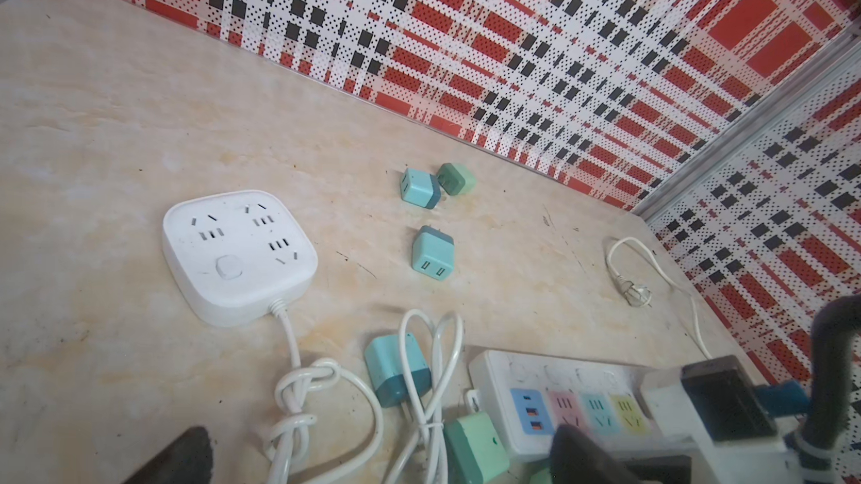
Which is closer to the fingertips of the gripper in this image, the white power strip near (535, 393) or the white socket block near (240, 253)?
The white socket block

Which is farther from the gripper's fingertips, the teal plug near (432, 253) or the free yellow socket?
The free yellow socket

